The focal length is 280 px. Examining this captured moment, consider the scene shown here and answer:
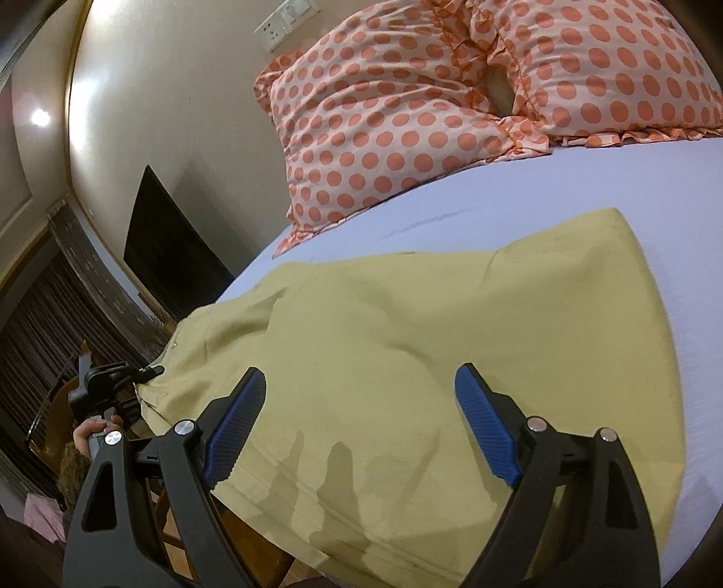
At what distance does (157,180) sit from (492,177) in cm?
96.4

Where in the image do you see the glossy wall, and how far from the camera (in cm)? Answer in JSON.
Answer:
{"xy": [181, 91], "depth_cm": 59.9}

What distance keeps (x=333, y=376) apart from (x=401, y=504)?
0.096 m

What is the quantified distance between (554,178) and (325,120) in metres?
0.395

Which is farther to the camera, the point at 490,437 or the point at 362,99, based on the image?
the point at 362,99

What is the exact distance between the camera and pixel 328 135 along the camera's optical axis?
1.447ft

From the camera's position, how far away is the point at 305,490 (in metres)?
0.122

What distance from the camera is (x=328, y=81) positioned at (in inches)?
15.77

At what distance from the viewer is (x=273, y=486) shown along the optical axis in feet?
0.423

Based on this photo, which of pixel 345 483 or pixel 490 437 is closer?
pixel 490 437

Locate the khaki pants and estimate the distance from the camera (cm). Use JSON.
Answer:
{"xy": [407, 344], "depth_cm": 16.5}

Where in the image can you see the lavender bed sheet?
[565,217]

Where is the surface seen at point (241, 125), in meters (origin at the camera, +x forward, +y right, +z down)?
(0.651, -0.348, -0.493)

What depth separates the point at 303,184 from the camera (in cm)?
48.8

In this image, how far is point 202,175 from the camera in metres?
0.834

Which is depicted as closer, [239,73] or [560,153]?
[560,153]

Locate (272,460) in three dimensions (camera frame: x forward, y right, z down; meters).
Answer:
(0.148, -0.056, 0.104)

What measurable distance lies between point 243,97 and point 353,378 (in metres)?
0.796

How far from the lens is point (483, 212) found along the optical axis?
0.243 metres

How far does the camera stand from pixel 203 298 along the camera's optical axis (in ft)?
3.588
